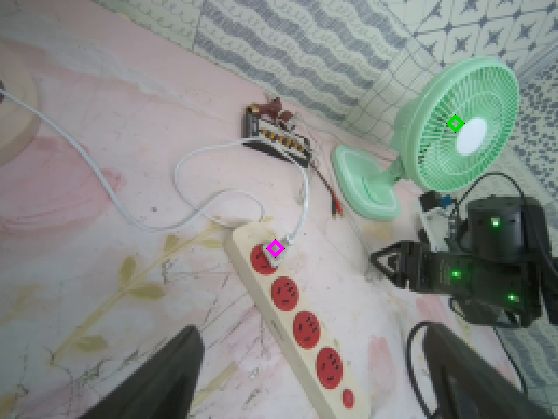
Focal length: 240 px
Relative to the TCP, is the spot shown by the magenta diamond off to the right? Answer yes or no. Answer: no
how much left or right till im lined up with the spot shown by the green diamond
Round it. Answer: Taken left-right from the claw, the spot shown by the green diamond is located 0.23 m to the right.
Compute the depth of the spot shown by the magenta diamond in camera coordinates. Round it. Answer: The spot shown by the magenta diamond appears at a camera distance of 0.27 m.
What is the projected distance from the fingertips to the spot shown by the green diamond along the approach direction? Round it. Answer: The approach depth from the fingertips to the spot shown by the green diamond is about 0.34 m.
